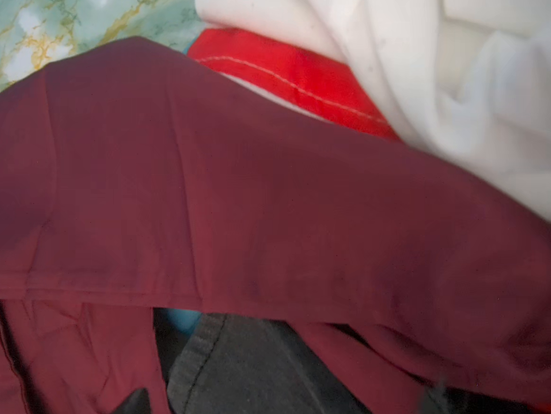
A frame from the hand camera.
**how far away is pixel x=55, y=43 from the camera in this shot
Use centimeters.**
24.1 cm.

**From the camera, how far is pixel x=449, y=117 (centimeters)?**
7.9 cm.

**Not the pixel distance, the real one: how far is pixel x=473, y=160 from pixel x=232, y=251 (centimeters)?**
7.9 cm.

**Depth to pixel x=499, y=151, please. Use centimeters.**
7.6 cm.

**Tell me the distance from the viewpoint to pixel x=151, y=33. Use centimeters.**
21.1 cm.

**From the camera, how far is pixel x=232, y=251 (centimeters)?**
11.5 cm.

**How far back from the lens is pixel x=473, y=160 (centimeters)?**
8.0 cm.

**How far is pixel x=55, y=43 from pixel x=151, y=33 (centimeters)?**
8.7 cm.

